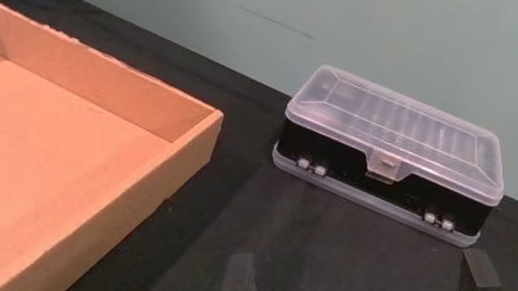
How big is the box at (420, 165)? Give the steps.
True size: about 15.1 cm
Edges: (287, 110), (500, 199)
Size in the image = sqrt((500 - 287)^2 + (199 - 110)^2) = 231 px
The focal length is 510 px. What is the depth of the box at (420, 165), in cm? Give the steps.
Depth = focal length * true size / size in the image = 510 * 15.1 / 231 = 33.3 cm
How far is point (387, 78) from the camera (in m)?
0.703
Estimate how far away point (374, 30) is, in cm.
68.5
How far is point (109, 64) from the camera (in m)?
0.343
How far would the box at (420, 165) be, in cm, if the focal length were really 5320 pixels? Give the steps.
Depth = focal length * true size / size in the image = 5320 * 15.1 / 231 = 347.8 cm
